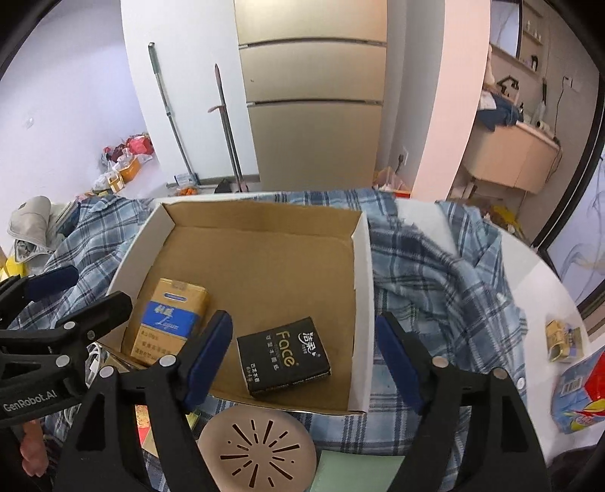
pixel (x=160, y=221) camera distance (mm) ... 245
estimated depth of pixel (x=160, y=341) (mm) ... 162
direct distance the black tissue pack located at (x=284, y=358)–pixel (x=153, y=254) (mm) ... 197
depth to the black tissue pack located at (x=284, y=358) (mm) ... 158
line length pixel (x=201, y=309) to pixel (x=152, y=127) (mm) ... 1712
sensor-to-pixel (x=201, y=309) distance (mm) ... 191
